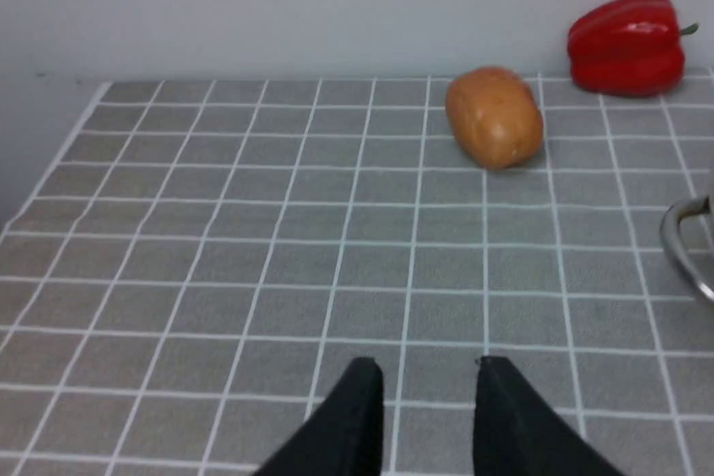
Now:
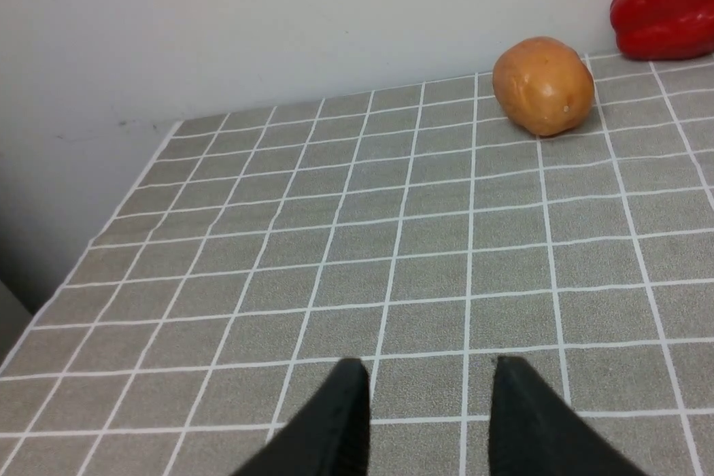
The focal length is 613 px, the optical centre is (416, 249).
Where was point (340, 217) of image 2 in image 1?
[280, 231]
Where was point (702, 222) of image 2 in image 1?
[627, 287]
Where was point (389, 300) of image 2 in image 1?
[326, 336]
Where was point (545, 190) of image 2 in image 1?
[486, 230]
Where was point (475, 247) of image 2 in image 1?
[414, 287]
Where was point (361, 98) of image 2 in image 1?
[308, 86]
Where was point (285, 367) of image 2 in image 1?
[216, 402]
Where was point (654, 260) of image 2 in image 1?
[580, 323]
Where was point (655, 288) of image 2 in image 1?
[577, 354]
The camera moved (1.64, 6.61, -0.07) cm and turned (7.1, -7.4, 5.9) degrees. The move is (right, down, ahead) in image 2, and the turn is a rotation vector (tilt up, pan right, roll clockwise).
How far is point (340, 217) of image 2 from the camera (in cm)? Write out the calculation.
Same point in image 1: (280, 231)
Lens distortion: small
Without the rotation = (280, 231) rotated by (-7.1, 7.4, -5.9) degrees = (363, 317)
Disparity in y = 317 - 217 = 100 px
Pixels from centre = 317 - 249 = 68 px
Depth = (focal length * move down - pixels from centre * move ahead) / disparity = (613 * 6.61 - 68 * (-0.07)) / 100 = (4051.93 - (-4.76)) / 100 = 4056.69 / 100 = 40.6 cm
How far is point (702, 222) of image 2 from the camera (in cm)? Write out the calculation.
Same point in image 1: (627, 287)
Lens distortion: small
Without the rotation = (627, 287) rotated by (-7.1, 7.4, -5.9) degrees = (731, 341)
Disparity in y = 341 - 222 = 119 px
Pixels from centre = 341 - 249 = 92 px
Depth = (focal length * move down - pixels from centre * move ahead) / disparity = (613 * 6.61 - 92 * (-0.07)) / 119 = (4051.93 - (-6.44)) / 119 = 4058.37 / 119 = 34.1 cm
